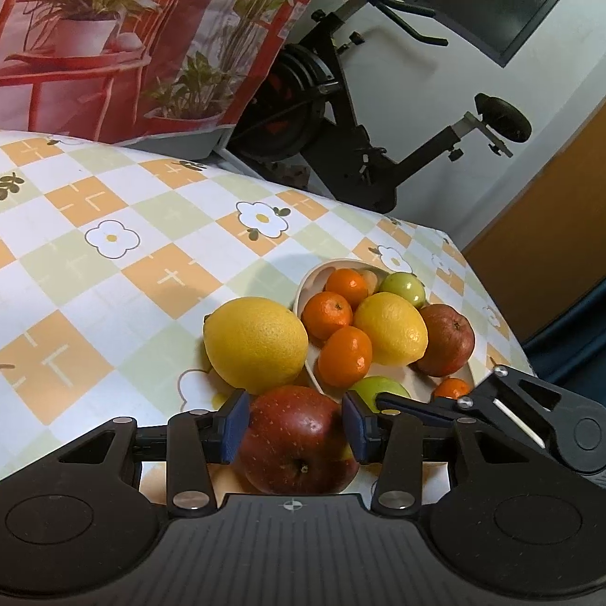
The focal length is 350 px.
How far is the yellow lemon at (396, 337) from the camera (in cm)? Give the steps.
Real size ≈ 6.0 cm
Opposite edges: (373, 294), (410, 363)
Apparent size = sqrt((410 - 373)^2 + (363 - 294)^2) = 78 px
Depth = focal length * real size / apparent size = 350 * 6.0 / 78 = 26.9 cm
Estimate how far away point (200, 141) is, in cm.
106.5
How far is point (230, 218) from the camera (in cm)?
31.7
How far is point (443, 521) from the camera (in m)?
0.051
